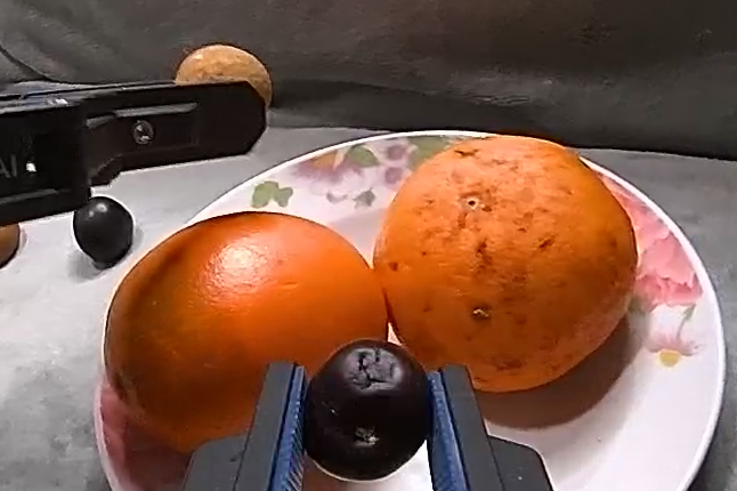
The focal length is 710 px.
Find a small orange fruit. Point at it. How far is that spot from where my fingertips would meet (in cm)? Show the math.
Where the fingertips would meet: at (363, 399), depth ≈ 12.9 cm
Small orange fruit: at (509, 250), depth ≈ 17.1 cm
Ahead = object depth − fingertip depth = 17.1 − 12.9 = 4.2 cm
Right of the fingertips ≈ 3.6 cm
Down from the fingertips ≈ -2.5 cm
Straight-line distance = √(ahead² + right² + down²) = √(4.2² + 3.6² + (-2.5)²) = 6.1 cm
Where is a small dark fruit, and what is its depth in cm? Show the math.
Pixel: (369, 394)
Edge pixels: (366, 340), (366, 480)
Span in pixels = 480 − 340 = 140 px
Real span ≈ 2.3 cm
Distance from the camera = focal length × real span / span in pixels = 710 × 2.3 / 140 = 11.7 cm
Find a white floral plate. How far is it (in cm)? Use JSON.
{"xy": [623, 435], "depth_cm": 16.6}
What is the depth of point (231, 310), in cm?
15.8
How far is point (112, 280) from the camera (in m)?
0.275
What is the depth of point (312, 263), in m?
0.172
